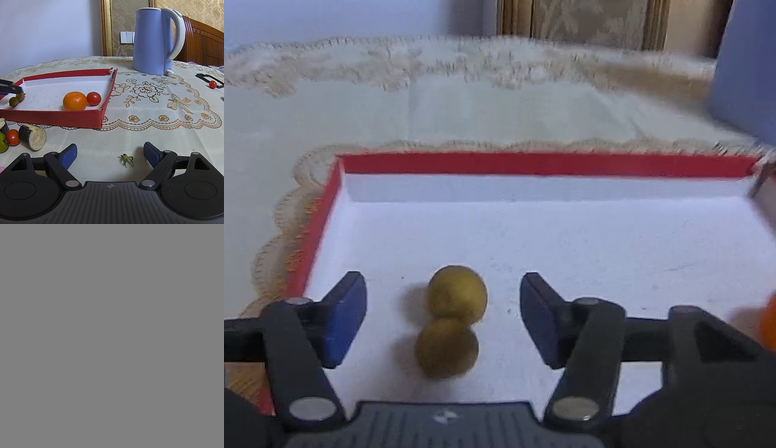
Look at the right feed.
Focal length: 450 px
Input: Estimate the distance from the camera to the red-walled tray @ (554,164).
A: 16.8cm
B: 27.9cm
Output: B: 27.9cm
Input: Checking: how far is pixel (302,60) from my camera right now?
A: 48.5cm
B: 69.1cm
Output: A: 48.5cm
Input: How far does pixel (442,205) lie from the point of view of this shot?
A: 27.7cm
B: 12.9cm
Output: A: 27.7cm
Input: In three-dimensional space, how far apart are pixel (442,205) and the red-walled tray @ (554,164)?
A: 3.7cm
B: 7.5cm
Output: B: 7.5cm
Input: Say the depth of pixel (409,89).
A: 29.1cm
B: 42.6cm
Output: B: 42.6cm
Input: How far back from pixel (468,144) is pixel (661,26) along the optical axis?
A: 76.0cm
B: 53.6cm
C: 107.9cm
D: 153.1cm
Output: B: 53.6cm
